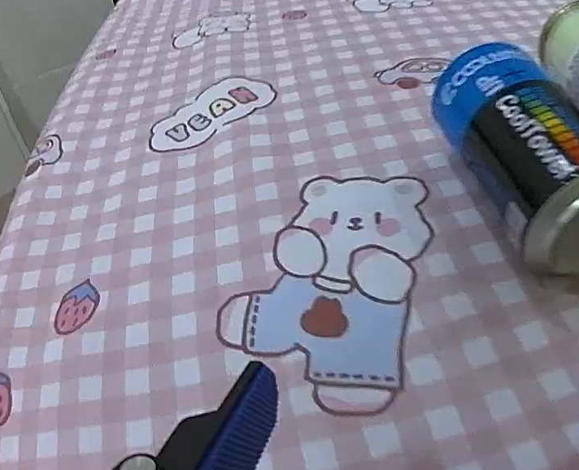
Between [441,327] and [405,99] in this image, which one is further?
[405,99]

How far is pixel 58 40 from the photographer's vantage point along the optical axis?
4.062ft

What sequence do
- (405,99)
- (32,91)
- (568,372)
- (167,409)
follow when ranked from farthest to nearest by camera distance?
(32,91)
(405,99)
(167,409)
(568,372)

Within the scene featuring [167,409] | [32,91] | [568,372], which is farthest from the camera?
[32,91]

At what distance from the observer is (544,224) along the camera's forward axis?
171 millimetres

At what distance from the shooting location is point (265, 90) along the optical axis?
1.145ft

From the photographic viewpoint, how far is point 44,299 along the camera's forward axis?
9.75 inches

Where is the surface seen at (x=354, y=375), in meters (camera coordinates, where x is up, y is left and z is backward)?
(-0.055, -0.024, -0.191)

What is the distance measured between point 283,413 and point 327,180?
0.433ft

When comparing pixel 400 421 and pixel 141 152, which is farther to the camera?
pixel 141 152

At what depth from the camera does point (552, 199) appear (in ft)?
0.54

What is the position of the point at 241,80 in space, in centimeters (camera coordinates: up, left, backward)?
(11.4, 4.0, -36.4)

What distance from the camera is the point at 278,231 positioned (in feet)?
0.82

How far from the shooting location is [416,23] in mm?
399

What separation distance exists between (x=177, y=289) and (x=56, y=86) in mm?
1360

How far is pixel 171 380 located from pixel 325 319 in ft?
0.24

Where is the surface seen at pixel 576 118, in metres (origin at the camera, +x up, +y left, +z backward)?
(0.049, -0.115, -0.177)

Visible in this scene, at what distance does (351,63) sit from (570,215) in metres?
0.24

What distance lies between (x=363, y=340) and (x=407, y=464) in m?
0.06

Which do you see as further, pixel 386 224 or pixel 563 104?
pixel 386 224

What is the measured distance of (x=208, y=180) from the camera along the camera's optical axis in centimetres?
28.9

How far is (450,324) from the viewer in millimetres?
197

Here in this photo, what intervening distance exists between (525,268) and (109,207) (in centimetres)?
23.3
